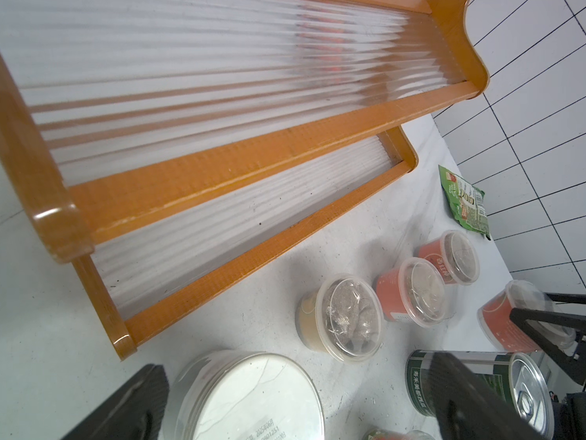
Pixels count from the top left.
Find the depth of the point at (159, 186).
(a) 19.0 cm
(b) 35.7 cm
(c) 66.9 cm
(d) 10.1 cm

d

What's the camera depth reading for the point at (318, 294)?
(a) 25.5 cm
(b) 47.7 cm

a

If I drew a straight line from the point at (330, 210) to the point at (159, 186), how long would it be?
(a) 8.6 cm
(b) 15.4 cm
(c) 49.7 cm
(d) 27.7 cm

d

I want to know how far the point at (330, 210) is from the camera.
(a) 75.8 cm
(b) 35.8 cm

b

